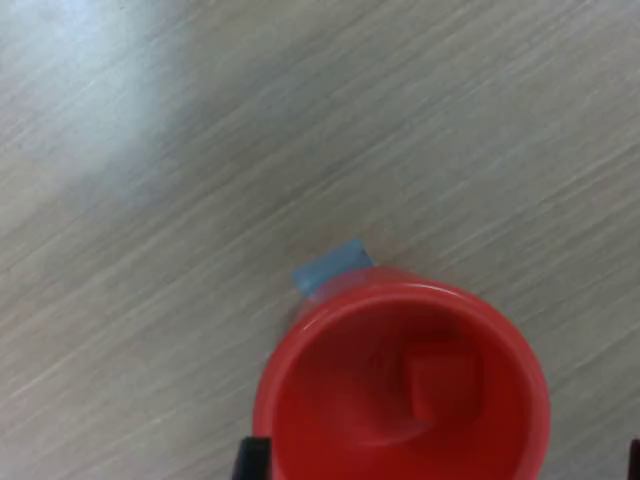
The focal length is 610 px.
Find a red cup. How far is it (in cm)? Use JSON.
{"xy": [398, 377], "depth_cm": 26.5}
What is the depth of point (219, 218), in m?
0.259
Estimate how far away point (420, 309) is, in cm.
25.8
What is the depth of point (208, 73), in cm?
25.1
